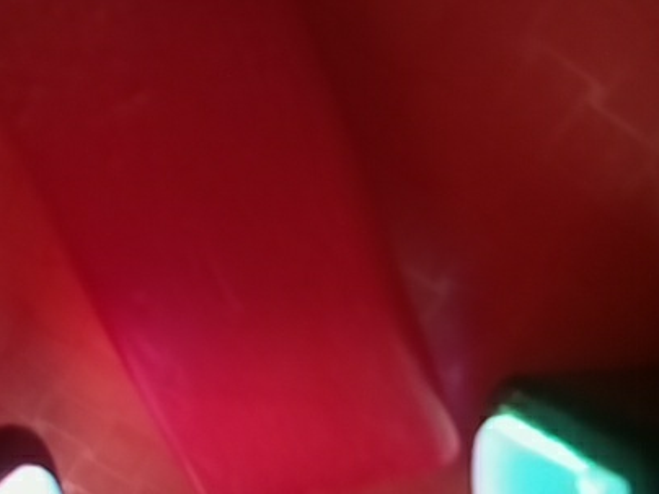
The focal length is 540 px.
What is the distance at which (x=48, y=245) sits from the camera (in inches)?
2.95

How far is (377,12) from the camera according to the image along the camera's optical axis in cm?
7.3

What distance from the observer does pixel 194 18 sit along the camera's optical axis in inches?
2.80

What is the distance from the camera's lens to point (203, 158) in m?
0.074

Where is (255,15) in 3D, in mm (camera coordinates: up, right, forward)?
(31, -10, 72)

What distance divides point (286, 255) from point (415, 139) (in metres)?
0.024

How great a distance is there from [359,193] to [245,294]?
22 millimetres

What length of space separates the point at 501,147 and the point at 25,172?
0.068 m

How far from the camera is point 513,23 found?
75 mm

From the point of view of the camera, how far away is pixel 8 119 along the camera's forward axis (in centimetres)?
7.2

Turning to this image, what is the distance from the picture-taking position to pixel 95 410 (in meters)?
0.079

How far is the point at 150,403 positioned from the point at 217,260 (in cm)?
2.5

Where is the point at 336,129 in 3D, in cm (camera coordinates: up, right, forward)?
(1.6, 0.1, 7.5)

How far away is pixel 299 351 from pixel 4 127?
0.176ft

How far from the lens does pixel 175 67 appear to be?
72 mm

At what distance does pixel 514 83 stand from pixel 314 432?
5.8 centimetres

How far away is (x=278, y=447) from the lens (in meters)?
0.082

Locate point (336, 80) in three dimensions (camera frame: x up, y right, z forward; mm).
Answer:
(23, 1, 74)
